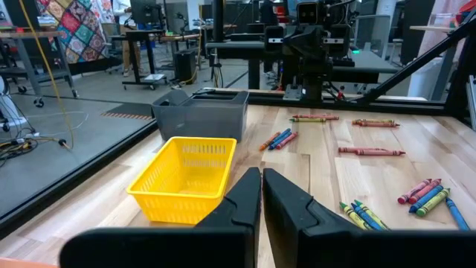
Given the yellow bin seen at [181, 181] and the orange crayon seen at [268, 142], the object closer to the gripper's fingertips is the yellow bin.
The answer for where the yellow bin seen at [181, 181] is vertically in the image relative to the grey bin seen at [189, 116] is down.
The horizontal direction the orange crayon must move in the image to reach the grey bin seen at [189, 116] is left.
